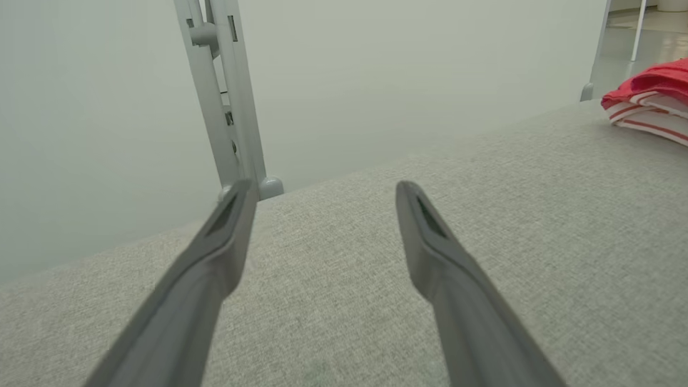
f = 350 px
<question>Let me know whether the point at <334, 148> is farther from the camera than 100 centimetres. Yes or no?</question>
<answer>no</answer>
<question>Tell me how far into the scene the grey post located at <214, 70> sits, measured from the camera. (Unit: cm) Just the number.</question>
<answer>49.6</answer>
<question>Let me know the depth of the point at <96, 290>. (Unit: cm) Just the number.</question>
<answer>20.1</answer>
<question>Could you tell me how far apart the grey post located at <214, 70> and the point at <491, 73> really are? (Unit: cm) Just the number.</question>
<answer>56.9</answer>
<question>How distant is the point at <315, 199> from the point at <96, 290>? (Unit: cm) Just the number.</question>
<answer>16.0</answer>
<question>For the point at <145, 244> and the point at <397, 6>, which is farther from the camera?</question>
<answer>point at <397, 6></answer>
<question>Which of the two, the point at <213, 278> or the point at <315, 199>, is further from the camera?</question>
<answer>point at <315, 199></answer>
